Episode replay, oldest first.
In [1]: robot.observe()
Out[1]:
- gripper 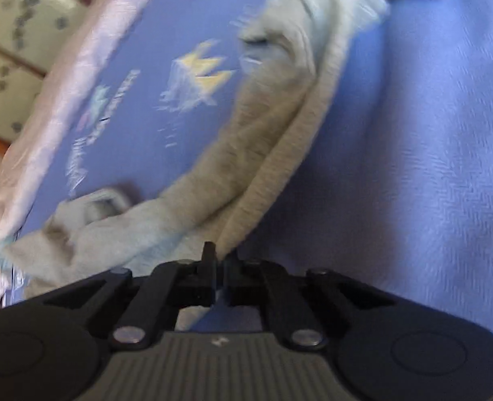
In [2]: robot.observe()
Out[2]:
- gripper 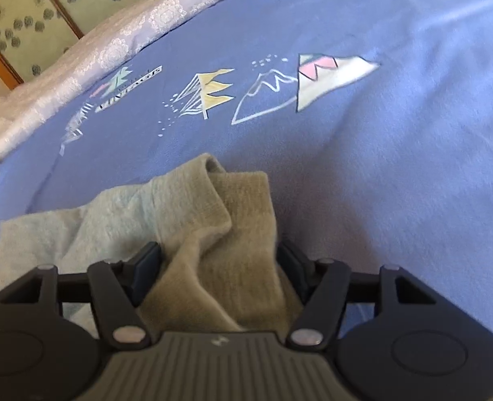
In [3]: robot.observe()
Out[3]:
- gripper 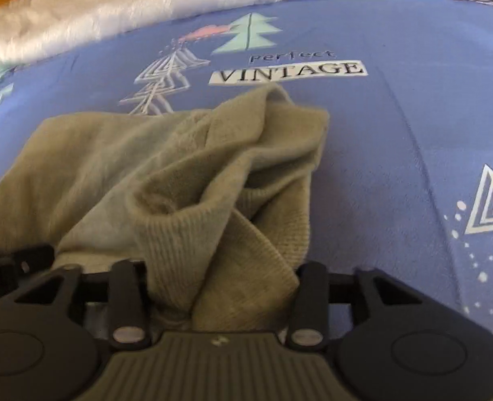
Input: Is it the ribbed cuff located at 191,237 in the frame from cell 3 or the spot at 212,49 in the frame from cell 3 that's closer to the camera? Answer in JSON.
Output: {"estimate": "ribbed cuff located at 191,237 in the frame from cell 3"}
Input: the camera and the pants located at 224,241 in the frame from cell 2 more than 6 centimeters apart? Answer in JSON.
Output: {"estimate": true}
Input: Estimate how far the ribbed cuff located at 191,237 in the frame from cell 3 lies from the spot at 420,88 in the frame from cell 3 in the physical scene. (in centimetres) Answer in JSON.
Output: {"estimate_cm": 26.1}
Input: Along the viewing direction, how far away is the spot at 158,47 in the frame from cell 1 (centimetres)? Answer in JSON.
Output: {"estimate_cm": 45.7}
